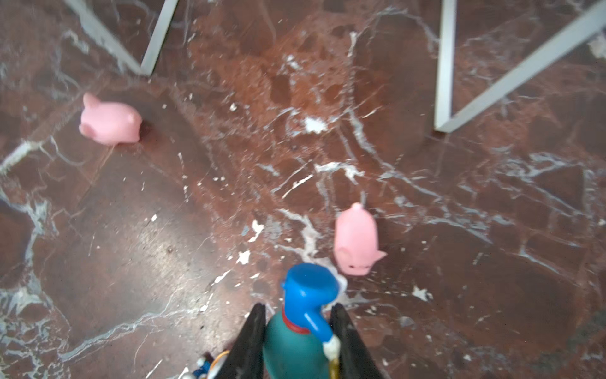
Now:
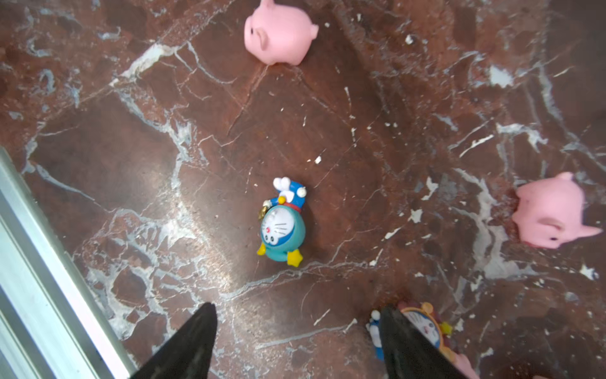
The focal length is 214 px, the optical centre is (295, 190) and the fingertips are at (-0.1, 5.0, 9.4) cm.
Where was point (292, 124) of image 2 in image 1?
[132, 190]
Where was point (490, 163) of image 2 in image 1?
[311, 200]
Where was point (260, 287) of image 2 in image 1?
[96, 344]
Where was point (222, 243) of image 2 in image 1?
[65, 304]
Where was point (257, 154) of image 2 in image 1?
[101, 220]
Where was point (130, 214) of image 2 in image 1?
out of view
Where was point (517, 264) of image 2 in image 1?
[347, 293]
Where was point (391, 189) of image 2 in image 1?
[220, 235]
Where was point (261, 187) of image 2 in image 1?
[103, 248]
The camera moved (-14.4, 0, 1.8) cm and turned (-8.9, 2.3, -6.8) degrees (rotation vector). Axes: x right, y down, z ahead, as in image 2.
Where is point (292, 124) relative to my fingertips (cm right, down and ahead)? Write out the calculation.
In image 1: (132, 190)
Lens distortion: small
Without the rotation = (132, 190) rotated by (8.9, -2.3, 6.8) degrees = (118, 135)
Parallax in x = 118 - 292 = -174 px
Pixels from centre = 118 - 295 = -177 px
Depth = (focal length * move right - pixels from centre * move ahead) / parallax = (214 * (-14.4) - (-177) * 1.8) / (-174) = (-3081.6 - (-318.6)) / (-174) = -2763 / (-174) = 15.9 cm
Right of the camera ≈ -0.2 cm
Down from the camera ≈ -4.6 cm
From the fingertips = (right, down, depth) - fingertips = (-0.2, -4.6, 15.9) - (-0.1, 5.0, 9.4) = (-0.1, -9.6, 6.5) cm
Is that point where the fingertips would close? no
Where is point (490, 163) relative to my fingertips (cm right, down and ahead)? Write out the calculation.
In image 1: (311, 200)
Lens distortion: small
Without the rotation = (311, 200) rotated by (8.9, -2.3, 6.8) degrees = (303, 168)
Parallax in x = 303 - 490 = -187 px
Pixels from centre = 303 - 295 = 8 px
Depth = (focal length * move right - pixels from centre * move ahead) / parallax = (214 * (-14.4) - 8 * 1.8) / (-187) = (-3081.6 - 14.4) / (-187) = -3096 / (-187) = 16.6 cm
Right of the camera = (x - centre x) * depth / focal length = (490 - 295) * 16.6 / 214 = 15.1 cm
Down from the camera = (y - centre y) * depth / focal length = (163 - 190) * 16.6 / 214 = -2.1 cm
From the fingertips = (right, down, depth) - fingertips = (15.1, -2.1, 16.6) - (-0.1, 5.0, 9.4) = (15.2, -7.1, 7.2) cm
Is that point where the fingertips would close? no
